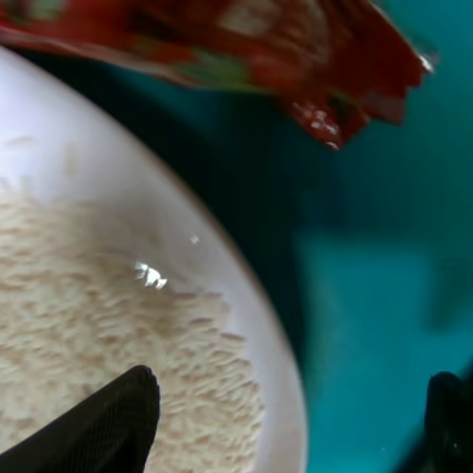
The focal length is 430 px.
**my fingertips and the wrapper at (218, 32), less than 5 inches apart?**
Yes

